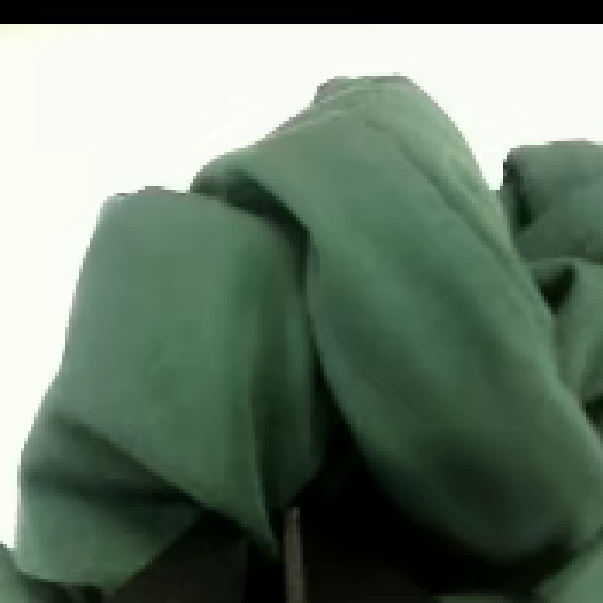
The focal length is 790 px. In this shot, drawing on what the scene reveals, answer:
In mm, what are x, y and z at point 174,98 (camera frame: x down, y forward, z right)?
(-110, 432, -69)

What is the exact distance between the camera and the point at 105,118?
1.421ft

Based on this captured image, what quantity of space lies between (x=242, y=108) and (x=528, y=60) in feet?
0.491

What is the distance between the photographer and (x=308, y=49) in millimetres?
438

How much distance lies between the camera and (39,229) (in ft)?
1.411

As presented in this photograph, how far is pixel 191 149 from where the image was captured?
0.433m

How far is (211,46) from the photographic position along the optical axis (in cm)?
44.6

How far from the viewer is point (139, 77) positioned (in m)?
0.446

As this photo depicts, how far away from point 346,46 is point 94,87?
14.2cm

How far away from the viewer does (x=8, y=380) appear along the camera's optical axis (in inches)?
16.76

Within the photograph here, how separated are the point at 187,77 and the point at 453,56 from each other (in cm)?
14.2

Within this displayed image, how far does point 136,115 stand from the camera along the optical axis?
0.431 metres

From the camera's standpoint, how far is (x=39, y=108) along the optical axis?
439 mm

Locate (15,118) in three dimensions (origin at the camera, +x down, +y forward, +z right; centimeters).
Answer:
(-10.2, 44.0, -15.9)

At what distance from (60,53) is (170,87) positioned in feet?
0.232

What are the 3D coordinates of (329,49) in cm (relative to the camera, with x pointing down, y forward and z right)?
(-13.5, 43.7, 1.4)

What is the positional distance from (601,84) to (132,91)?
243 millimetres

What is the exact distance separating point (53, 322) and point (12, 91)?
0.451 feet
